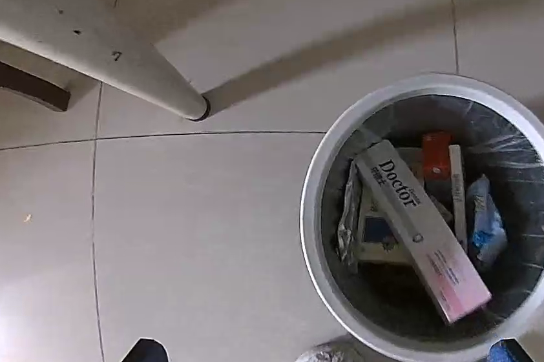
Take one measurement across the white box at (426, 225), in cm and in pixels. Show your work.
Actual span ≈ 4.6 cm
Opposite edges: (400, 241), (441, 217)
Span in pixels = sqrt((441 - 400)^2 + (241 - 217)^2) = 48 px
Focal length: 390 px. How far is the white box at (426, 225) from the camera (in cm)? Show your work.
Depth = focal length * actual span / span in pixels = 390 * 4.6 / 48 = 37.4 cm
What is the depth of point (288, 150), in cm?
55.5
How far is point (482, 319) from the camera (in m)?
0.335
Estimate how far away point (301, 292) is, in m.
0.566
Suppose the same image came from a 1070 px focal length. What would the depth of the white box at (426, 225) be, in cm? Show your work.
Depth = focal length * actual span / span in pixels = 1070 * 4.6 / 48 = 102.5 cm
